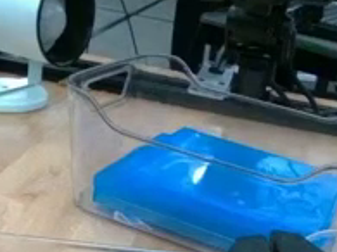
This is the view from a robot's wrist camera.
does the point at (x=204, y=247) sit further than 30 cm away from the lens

Yes.

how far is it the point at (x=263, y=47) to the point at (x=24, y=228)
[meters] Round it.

Around 0.42 m.

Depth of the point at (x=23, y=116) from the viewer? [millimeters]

Its depth is about 683 mm.

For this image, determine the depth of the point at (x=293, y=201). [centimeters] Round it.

It's 45 cm away.

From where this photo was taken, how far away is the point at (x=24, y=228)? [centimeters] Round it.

Roughly 45 cm.

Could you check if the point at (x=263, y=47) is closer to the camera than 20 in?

No.

